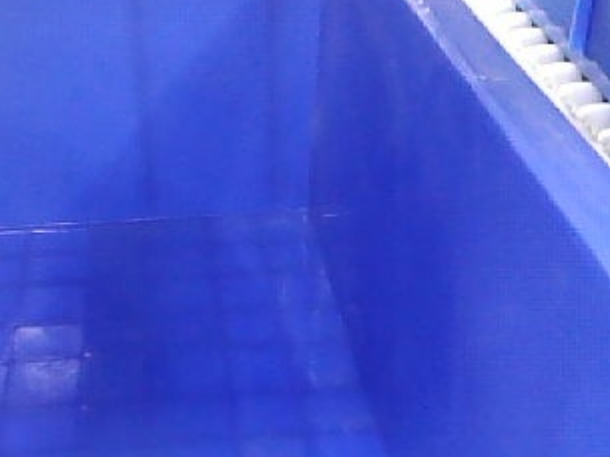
[request] What's the camera depth reading for pixel [287, 83] (mm)?
[reply] 528 millimetres
[request] Say the depth of pixel [384, 13]. Give it in mm.
[reply] 390 millimetres
[request] depth check: pixel [51, 373] beyond pixel [526, 139]?
[reply] yep
[request] How far is it from pixel [384, 13] over to pixel [526, 139] (mm)?
[reply] 141 millimetres
[request] Measure the straight-line distance from pixel [604, 269] to pixel [299, 425]. Give it in mm.
[reply] 221 millimetres
